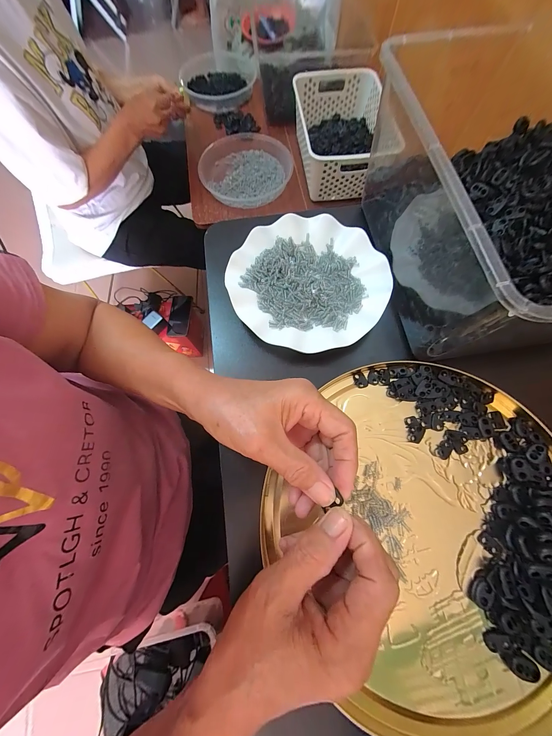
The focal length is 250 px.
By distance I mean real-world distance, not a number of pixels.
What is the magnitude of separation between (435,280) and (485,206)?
0.437 feet

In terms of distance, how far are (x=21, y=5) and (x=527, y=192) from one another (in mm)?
891

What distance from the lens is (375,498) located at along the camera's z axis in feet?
0.80

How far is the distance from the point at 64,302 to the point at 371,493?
0.36m

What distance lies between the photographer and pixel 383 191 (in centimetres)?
31.1

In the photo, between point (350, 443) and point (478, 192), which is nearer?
point (350, 443)

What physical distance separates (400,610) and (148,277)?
1092mm

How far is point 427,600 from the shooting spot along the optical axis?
217 millimetres

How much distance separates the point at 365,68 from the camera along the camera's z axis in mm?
648

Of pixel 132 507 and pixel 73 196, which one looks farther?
pixel 73 196

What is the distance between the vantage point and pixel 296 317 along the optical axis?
0.29 metres

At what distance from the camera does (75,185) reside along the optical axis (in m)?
0.59

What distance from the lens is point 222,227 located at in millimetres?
355

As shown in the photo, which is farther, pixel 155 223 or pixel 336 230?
pixel 155 223

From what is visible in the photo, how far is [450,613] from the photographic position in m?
0.21

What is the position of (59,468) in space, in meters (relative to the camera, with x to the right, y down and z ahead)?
(-0.161, 0.074, 0.189)

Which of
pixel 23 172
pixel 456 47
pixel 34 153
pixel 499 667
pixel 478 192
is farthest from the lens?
pixel 23 172

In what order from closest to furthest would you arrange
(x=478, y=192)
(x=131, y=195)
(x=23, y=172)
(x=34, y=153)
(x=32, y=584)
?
1. (x=32, y=584)
2. (x=478, y=192)
3. (x=34, y=153)
4. (x=23, y=172)
5. (x=131, y=195)

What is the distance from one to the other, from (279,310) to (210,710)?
0.979ft

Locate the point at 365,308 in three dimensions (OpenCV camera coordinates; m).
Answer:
(0.103, -0.068, 0.292)

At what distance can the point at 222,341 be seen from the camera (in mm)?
319

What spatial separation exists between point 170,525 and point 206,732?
196 mm

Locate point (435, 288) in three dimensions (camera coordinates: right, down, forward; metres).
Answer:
(0.167, -0.083, 0.266)
